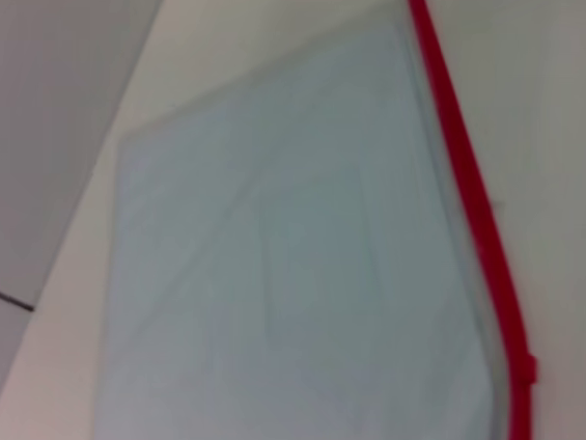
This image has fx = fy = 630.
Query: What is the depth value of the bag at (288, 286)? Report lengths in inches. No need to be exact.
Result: 14 inches
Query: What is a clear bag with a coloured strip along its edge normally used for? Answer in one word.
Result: Storage
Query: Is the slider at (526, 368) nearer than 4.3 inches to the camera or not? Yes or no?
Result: no
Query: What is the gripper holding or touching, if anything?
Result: No gripper fingers can be seen in the photo, so nothing is seen being held or touched.
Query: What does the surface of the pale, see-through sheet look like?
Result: It is smooth and bluish-grey, with faint crease-like lines across it.
